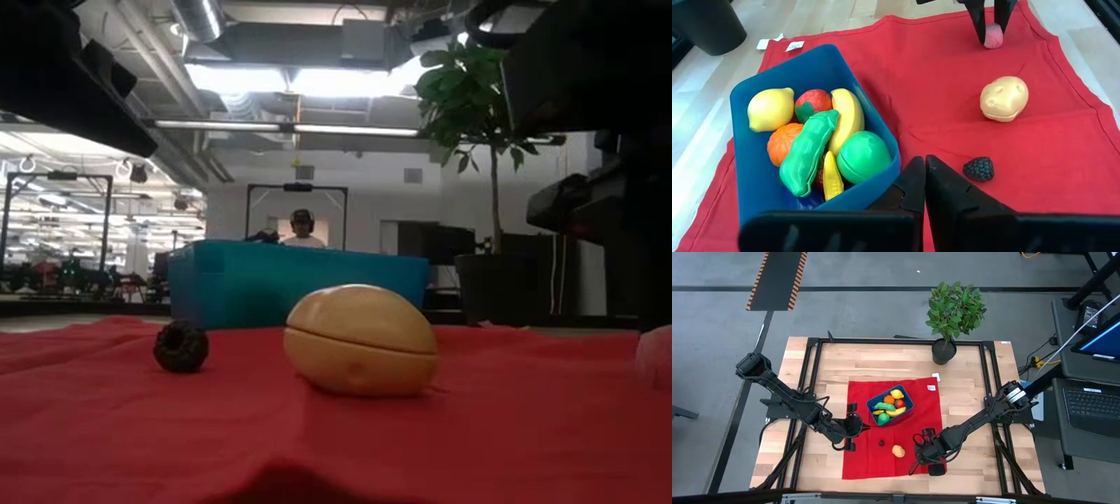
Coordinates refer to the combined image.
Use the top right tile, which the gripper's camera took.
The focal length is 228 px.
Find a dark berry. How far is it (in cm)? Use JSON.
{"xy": [978, 168], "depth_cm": 20.7}
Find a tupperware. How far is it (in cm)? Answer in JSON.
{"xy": [746, 158], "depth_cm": 20.5}
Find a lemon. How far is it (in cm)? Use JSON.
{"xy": [770, 109], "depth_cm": 23.9}
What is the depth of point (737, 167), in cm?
18.8
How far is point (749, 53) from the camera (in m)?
0.415
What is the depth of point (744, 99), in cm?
25.3
